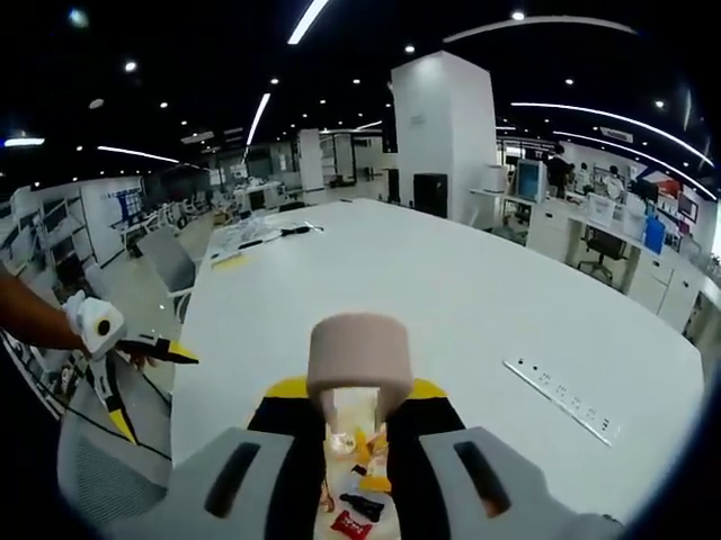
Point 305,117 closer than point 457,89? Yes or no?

no

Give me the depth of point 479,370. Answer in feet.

around 1.1 feet

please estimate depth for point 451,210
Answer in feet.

around 8.8 feet

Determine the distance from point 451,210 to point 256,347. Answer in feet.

around 9.1 feet

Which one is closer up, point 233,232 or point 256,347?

point 256,347

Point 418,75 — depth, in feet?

around 7.3 feet

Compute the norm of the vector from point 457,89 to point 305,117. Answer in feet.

around 15.6 feet

